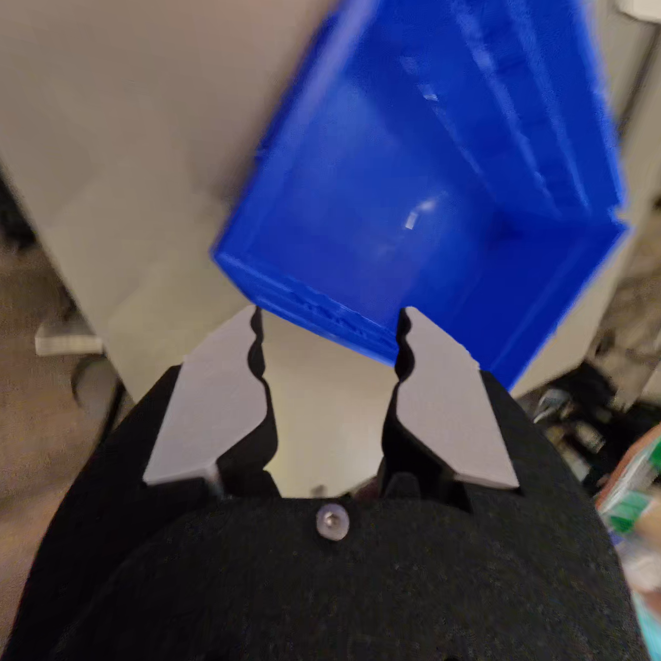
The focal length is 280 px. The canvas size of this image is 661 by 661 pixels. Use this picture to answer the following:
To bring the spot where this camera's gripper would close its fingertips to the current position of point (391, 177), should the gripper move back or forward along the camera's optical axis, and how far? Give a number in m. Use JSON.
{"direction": "forward", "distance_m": 0.097}

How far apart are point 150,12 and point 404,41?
0.514ft

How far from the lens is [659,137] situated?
0.384 metres

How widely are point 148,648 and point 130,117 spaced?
227 mm

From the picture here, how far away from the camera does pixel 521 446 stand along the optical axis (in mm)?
67

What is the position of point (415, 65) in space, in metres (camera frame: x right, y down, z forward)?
(0.062, -0.195, 0.205)

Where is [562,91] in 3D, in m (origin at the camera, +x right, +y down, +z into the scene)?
(0.147, -0.152, 0.177)

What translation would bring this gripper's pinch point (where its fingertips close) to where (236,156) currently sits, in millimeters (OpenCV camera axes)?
(-65, -109, 47)

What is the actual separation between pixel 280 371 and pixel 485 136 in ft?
0.902

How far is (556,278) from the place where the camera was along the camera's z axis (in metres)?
0.273

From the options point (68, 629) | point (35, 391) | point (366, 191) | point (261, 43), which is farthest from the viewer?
point (35, 391)

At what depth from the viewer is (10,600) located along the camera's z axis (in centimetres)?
101.6

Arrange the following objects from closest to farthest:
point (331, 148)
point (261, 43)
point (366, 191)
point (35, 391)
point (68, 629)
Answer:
point (68, 629) → point (261, 43) → point (331, 148) → point (366, 191) → point (35, 391)

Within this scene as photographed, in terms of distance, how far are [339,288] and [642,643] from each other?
0.241 metres

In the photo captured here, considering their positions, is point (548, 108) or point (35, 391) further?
point (35, 391)

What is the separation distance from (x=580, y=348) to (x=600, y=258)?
429mm

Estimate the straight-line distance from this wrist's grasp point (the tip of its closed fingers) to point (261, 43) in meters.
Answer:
0.175

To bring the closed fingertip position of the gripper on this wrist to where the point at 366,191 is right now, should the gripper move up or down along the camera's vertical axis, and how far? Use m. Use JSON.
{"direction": "up", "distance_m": 0.108}

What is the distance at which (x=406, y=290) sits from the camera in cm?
30.1

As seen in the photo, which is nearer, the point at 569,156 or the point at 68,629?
the point at 68,629

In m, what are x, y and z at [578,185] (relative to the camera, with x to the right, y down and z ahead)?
(0.206, -0.121, 0.230)

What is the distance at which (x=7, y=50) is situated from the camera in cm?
13.4

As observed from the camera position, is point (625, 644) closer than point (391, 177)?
Yes

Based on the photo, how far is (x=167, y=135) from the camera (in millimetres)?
171

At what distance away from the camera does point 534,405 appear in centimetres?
241.1

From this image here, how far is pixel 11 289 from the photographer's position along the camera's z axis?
0.701 meters

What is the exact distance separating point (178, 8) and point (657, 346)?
5.001 meters
